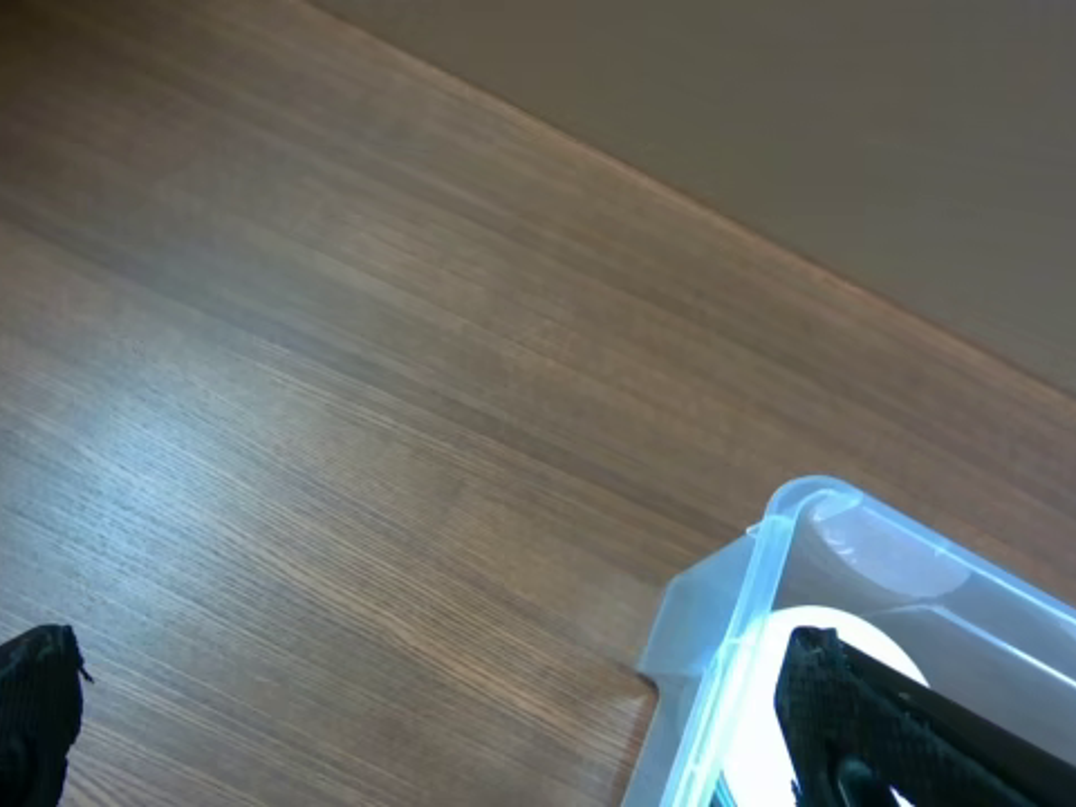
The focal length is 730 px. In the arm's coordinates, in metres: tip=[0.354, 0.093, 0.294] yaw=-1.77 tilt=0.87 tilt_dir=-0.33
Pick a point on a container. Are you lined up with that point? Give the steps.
Container: pixel (1018, 657)
Spot straight below the gripper: (341, 701)
Gap right in the image: about 0.309 m
Gap up in the image: about 0.020 m
Image right, in the arm's axes = (cos(yaw), sin(yaw)) = (cos(-1.77), sin(-1.77)) = (-0.198, -0.980)
Image up, in the arm's axes = (-sin(yaw), cos(yaw)) = (0.980, -0.198)
Move = gap right * image right + gap up * image up = 0.309 * (-0.198, -0.980) + 0.020 * (0.980, -0.198) = (-0.042, -0.307) m
Target = tip + move = (0.354, 0.093) + (-0.042, -0.307) = (0.312, -0.214) m
Distance to move = sqrt((-0.042)^2 + (-0.307)^2) = 0.310 m
Lined up (within 0.02 m)? 0.310 >= 0.02, so no
